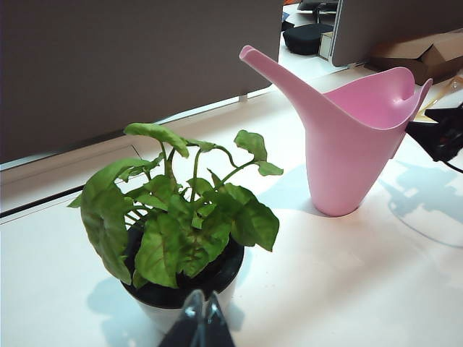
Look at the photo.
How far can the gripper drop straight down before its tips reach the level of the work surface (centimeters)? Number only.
32.2
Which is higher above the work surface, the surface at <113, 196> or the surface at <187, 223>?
surface at <113, 196>
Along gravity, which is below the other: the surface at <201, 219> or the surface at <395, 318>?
surface at <395, 318>
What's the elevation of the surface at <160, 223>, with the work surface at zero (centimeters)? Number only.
21.3
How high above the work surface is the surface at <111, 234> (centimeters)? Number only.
25.1
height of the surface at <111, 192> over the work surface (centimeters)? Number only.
27.5
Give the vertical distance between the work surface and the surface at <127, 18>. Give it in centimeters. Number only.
24.4
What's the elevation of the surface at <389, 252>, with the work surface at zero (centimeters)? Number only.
0.0
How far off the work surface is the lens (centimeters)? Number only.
41.2
